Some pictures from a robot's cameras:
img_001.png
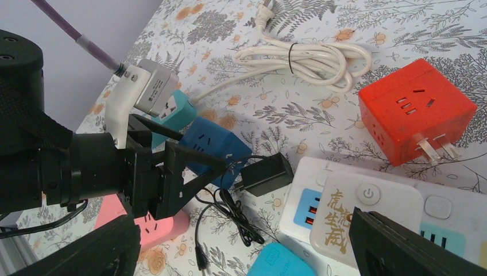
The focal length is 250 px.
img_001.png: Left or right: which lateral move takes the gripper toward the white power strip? right
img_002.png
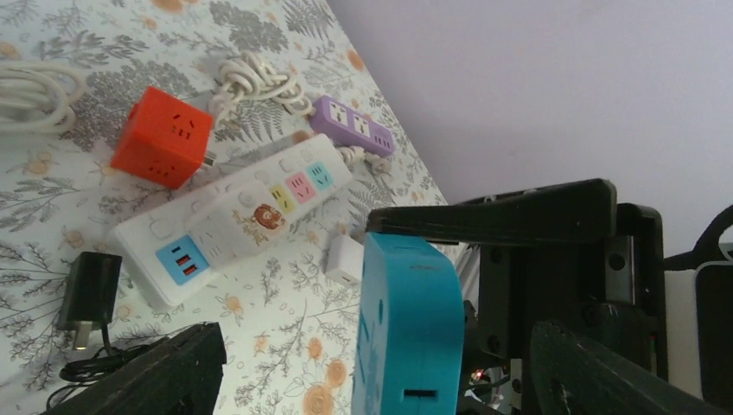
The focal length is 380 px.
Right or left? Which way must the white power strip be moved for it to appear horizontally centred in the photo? right
